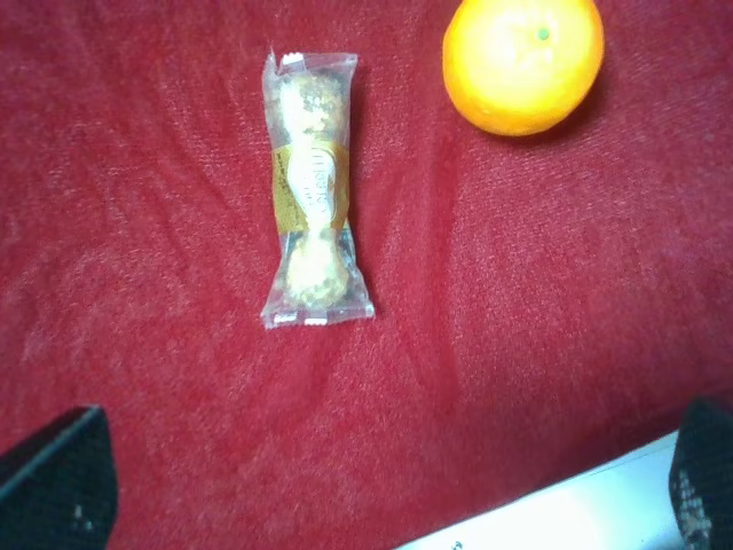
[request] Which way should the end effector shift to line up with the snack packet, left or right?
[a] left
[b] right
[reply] [a]
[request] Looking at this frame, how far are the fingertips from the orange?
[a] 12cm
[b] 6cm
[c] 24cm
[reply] [c]
